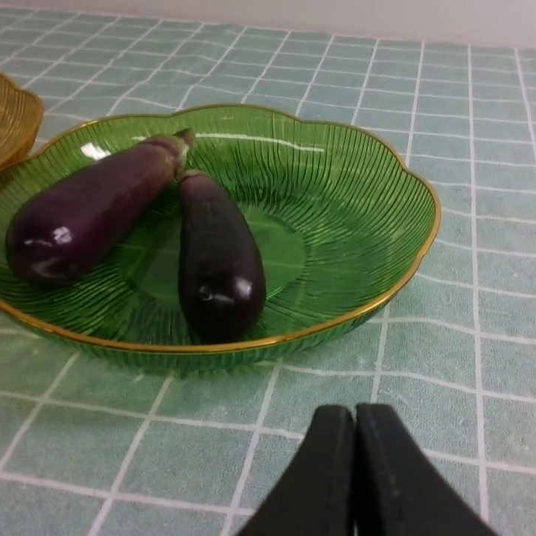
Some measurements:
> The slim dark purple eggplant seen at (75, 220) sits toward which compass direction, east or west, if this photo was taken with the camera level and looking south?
East
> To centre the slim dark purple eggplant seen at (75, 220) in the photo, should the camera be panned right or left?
Left
